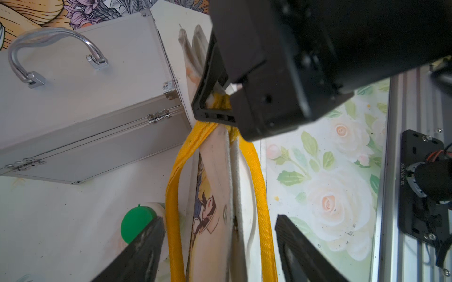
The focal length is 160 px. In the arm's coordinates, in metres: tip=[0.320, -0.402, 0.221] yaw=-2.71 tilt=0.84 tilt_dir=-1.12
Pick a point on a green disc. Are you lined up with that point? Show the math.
Green disc: at (137, 223)
Where the gripper would land if lowered straight down: (222, 210)
Error right in the image ≈ -0.103 m
Error up in the image ≈ -0.010 m
Image right, in the arm's axes = (cos(yaw), sin(yaw)) = (cos(-2.71), sin(-2.71)) = (-0.908, -0.418)
Image up, in the arm's axes = (-sin(yaw), cos(yaw)) = (0.418, -0.908)
Move = error right × image right + error up × image up = -0.103 × (-0.908, -0.418) + (-0.010) × (0.418, -0.908) = (0.089, 0.052) m
New position = tip + move = (0.320, -0.402) + (0.089, 0.052) = (0.409, -0.350) m
Length of the move = √(0.089² + 0.052²) = 0.103 m
Lined up (within 0.02 m)? 0.103 ≥ 0.02, so no
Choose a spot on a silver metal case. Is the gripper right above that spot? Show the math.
Silver metal case: at (85, 97)
Where the gripper would land if lowered straight down: (222, 210)
Error right in the image ≈ -0.171 m
Error up in the image ≈ 0.127 m
Image right, in the arm's axes = (cos(yaw), sin(yaw)) = (cos(-2.71), sin(-2.71)) = (-0.908, -0.418)
Image up, in the arm's axes = (-sin(yaw), cos(yaw)) = (0.418, -0.908)
Move = error right × image right + error up × image up = -0.171 × (-0.908, -0.418) + 0.127 × (0.418, -0.908) = (0.208, -0.044) m
New position = tip + move = (0.320, -0.402) + (0.208, -0.044) = (0.528, -0.446) m
Length of the move = √(0.208² + (-0.044)²) = 0.213 m
Lined up (within 0.02 m)? 0.213 ≥ 0.02, so no
